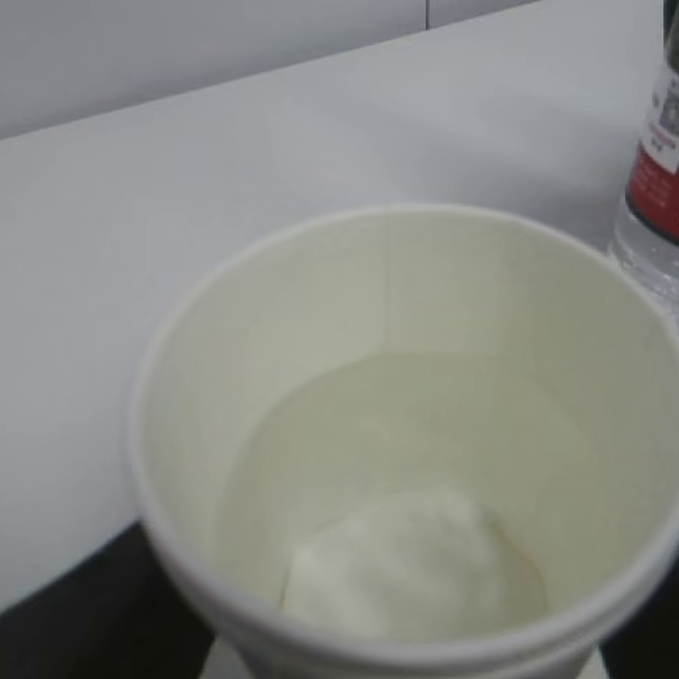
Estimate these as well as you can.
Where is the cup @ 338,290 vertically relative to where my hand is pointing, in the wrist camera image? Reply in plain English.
In tool coordinates, the vertical delta from the gripper's pointing axis to the cup @ 338,290 is 3.6 centimetres up.
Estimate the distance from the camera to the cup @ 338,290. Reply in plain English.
The distance between the lens and the cup @ 338,290 is 11.3 centimetres.
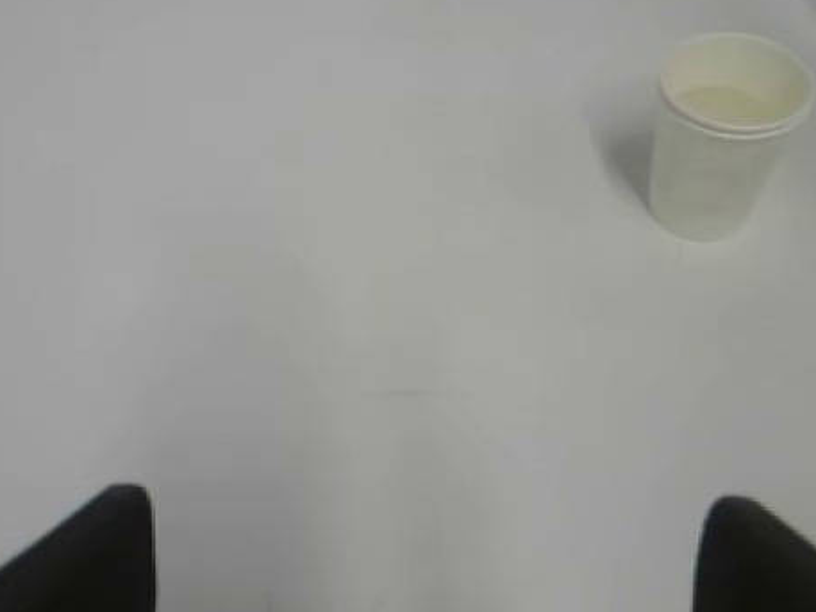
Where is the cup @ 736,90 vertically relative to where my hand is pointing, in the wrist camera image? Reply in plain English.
In tool coordinates, the vertical delta from the gripper's pointing axis to the cup @ 736,90 is 1.3 centimetres up.
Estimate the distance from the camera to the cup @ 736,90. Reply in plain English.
The distance between the lens and the cup @ 736,90 is 44.2 centimetres.
